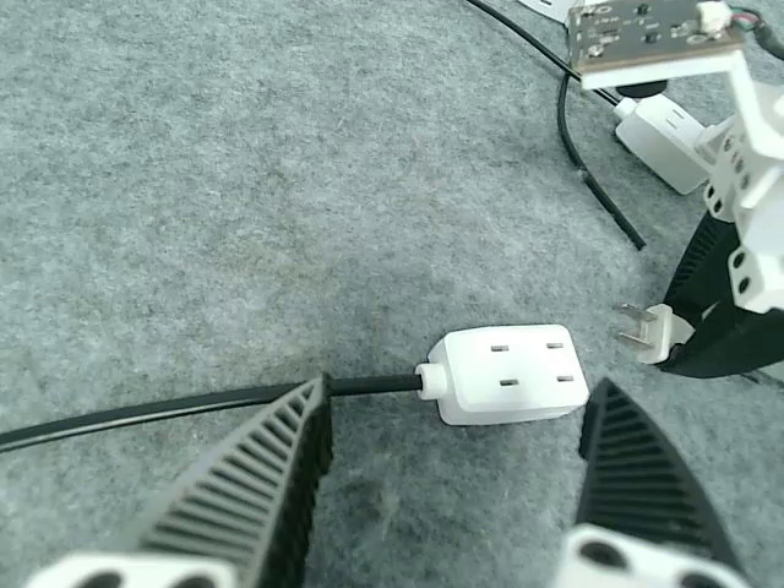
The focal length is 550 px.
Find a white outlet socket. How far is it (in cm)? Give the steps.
Pixel: (504, 375)
Edge pixels: (423, 382), (581, 366)
Span in pixels = √((581 − 423)² + (382 − 366)²) = 159 px
True span ≈ 5.5 cm
Distance from the camera = focal length × true span / span in pixels = 550 × 5.5 / 159 = 19.0 cm
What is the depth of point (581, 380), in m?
0.185
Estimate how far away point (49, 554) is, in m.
0.139
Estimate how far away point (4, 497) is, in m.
0.142
